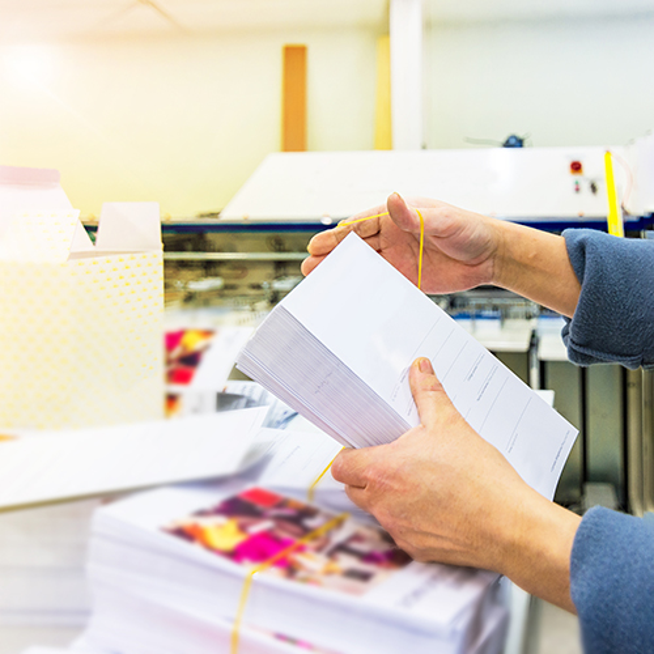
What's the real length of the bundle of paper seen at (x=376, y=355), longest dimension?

0.190 meters

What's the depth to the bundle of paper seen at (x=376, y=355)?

0.493 meters

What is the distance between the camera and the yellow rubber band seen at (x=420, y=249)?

0.639 meters

